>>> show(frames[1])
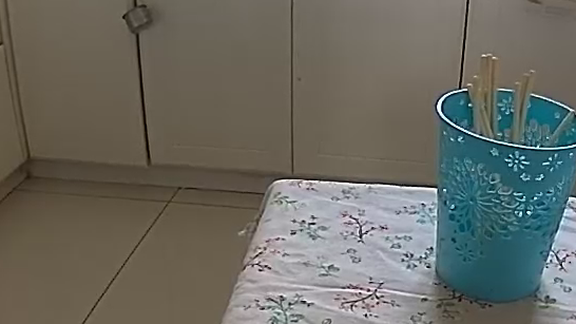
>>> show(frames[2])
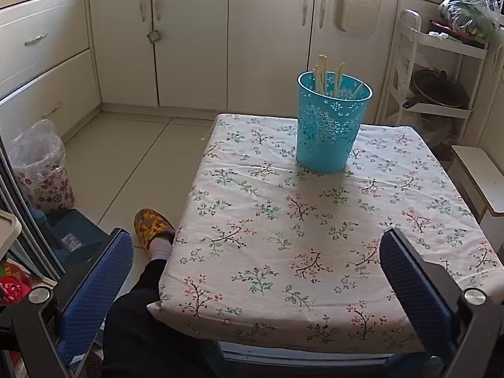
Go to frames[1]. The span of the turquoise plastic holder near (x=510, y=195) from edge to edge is 4 inches.
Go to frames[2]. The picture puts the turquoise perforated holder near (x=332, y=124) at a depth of 19 inches.
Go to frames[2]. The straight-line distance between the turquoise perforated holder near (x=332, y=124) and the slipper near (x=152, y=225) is 26 inches.
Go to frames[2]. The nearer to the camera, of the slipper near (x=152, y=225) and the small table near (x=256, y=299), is the small table.
